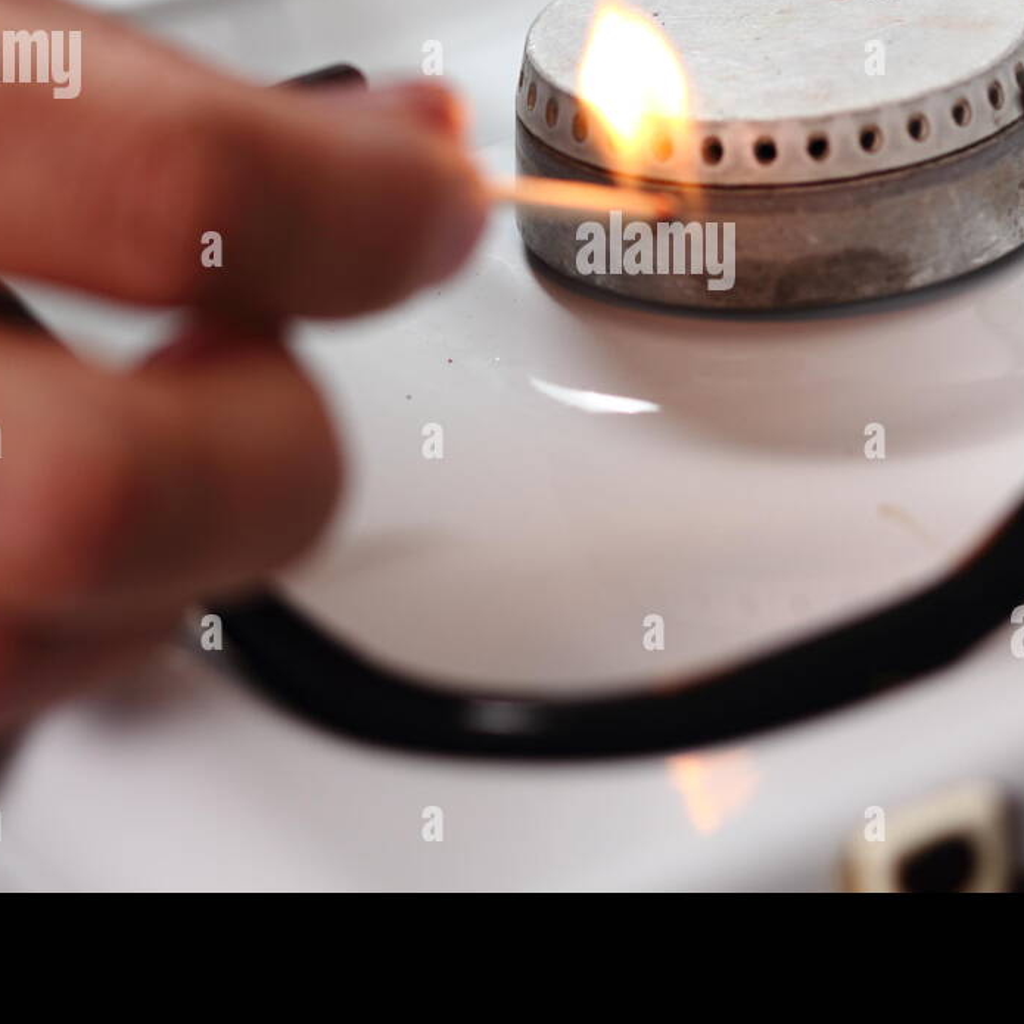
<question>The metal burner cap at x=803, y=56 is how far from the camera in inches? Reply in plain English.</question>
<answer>The estimated depth of the metal burner cap at x=803, y=56 from the camera is 18.5 inches.</answer>
